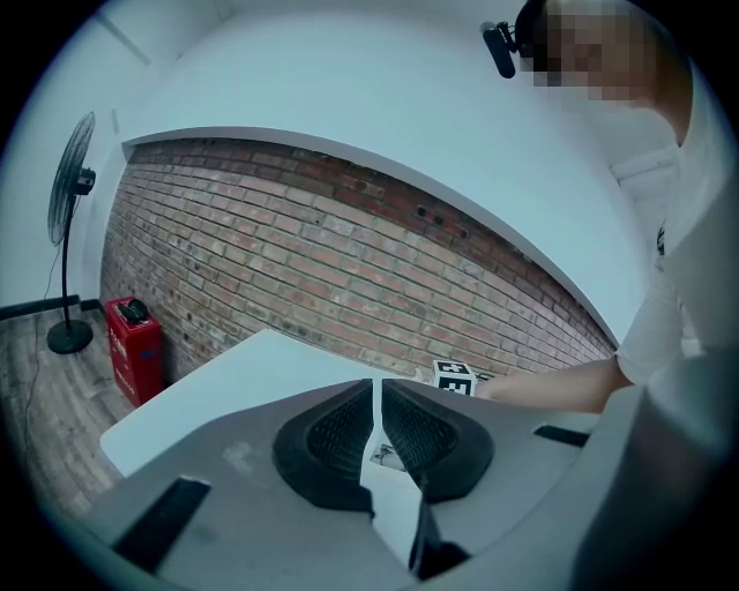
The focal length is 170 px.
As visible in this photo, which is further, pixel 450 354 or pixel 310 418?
pixel 450 354

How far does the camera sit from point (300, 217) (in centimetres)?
59.0

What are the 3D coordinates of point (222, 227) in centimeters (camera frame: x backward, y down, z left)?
(-57.3, -28.3, 62.6)

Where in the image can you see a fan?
(67, 230)

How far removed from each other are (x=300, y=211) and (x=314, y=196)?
0.08 m

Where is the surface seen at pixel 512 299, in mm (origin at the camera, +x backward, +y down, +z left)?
(-671, 20, -640)

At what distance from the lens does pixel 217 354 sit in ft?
2.04

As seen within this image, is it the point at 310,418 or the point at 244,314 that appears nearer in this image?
the point at 310,418

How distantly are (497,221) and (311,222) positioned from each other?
0.67 metres

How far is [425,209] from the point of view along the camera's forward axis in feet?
2.00

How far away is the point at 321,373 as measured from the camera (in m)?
0.50

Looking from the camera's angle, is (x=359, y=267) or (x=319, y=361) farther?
(x=359, y=267)

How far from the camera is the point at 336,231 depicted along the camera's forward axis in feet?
1.98

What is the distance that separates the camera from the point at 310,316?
627 millimetres

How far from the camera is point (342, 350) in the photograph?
646 millimetres

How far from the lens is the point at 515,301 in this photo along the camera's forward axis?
26.49 inches

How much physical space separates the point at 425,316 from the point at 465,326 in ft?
0.62

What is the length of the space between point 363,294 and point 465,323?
43.9 cm
